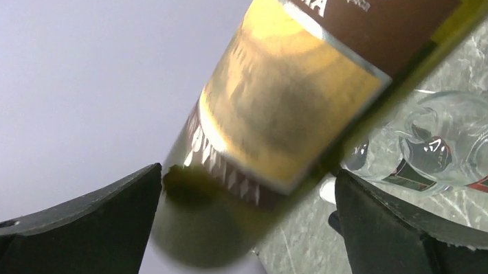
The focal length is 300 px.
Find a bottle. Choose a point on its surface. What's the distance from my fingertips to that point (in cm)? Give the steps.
Where the fingertips would meet: pixel (248, 172), depth ≈ 14.9 cm
Bottle: pixel (486, 149), depth ≈ 25.4 cm
Ahead = object depth - fingertip depth = 25.4 - 14.9 = 10.5 cm
Right of the fingertips ≈ 20.2 cm
Down from the fingertips ≈ -0.7 cm
Distance = √(ahead² + right² + down²) = √(10.5² + 20.2² + (-0.7)²) = 22.8 cm
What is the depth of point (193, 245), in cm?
14.1
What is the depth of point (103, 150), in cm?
67.3
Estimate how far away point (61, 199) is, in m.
0.674
